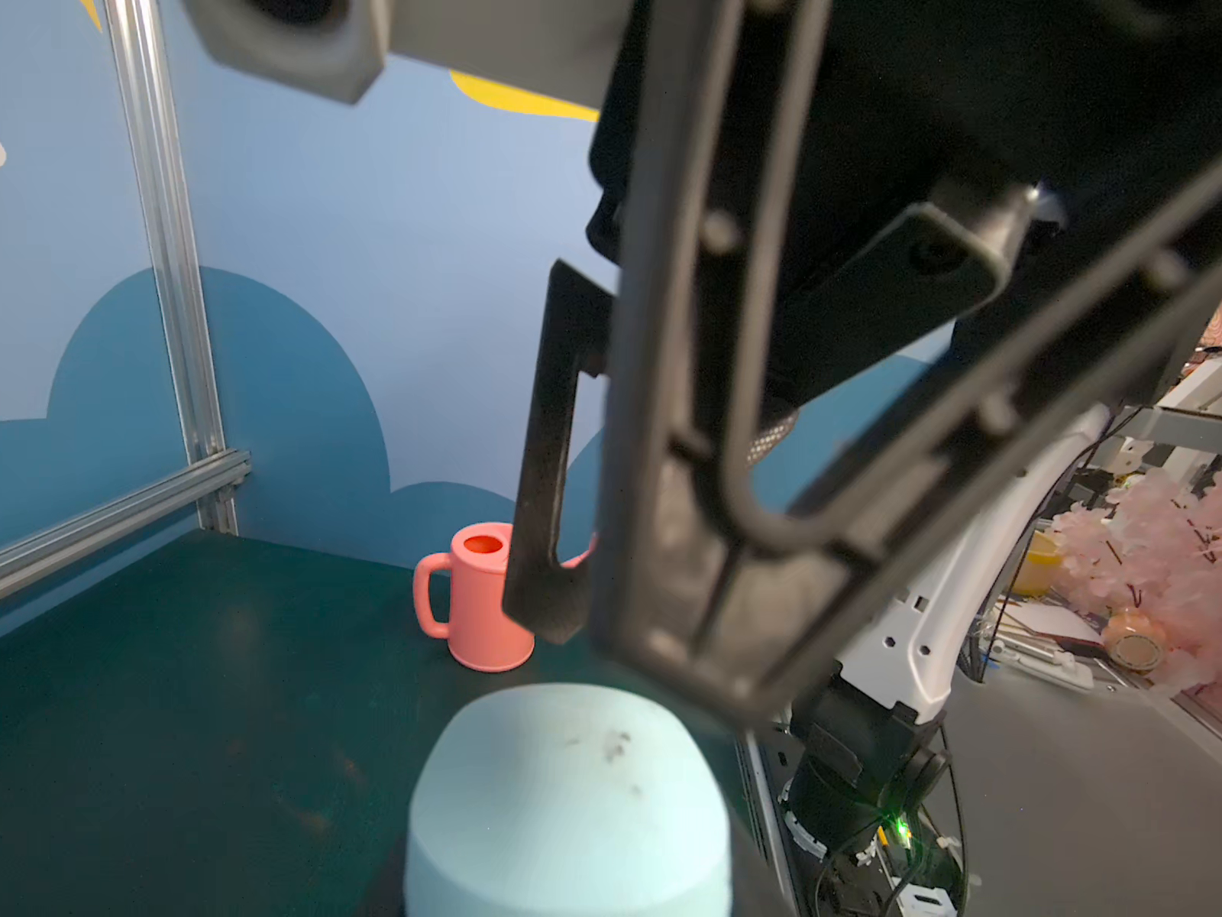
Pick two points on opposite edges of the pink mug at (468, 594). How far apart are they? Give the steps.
Real span ≈ 13.0 cm
Opposite edges: (456, 534), (484, 671)
Span in pixels = √((484 - 456)² + (671 - 534)²) = 140 px
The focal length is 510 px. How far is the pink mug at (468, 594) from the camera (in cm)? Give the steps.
Depth = focal length · real span / span in pixels = 510 · 13.0 / 140 = 47.4 cm
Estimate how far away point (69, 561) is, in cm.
49.5
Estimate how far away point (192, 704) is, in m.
0.44
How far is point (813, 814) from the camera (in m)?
0.37
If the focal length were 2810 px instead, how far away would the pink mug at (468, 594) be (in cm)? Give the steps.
Depth = focal length · real span / span in pixels = 2810 · 13.0 / 140 = 260.9 cm
